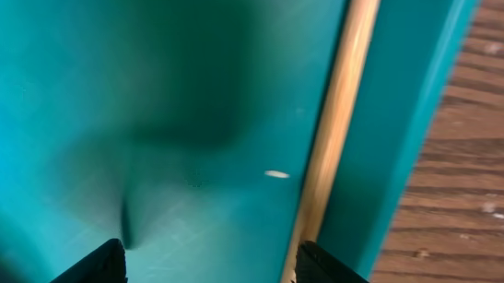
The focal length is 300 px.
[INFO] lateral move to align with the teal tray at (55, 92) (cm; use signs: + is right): -4.3
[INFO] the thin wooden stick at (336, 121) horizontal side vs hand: right
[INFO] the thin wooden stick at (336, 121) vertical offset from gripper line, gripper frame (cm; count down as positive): -4.3
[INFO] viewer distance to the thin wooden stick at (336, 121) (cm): 8.4
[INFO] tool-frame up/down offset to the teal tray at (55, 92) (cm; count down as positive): -5.0
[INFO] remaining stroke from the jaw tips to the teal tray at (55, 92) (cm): 1.1
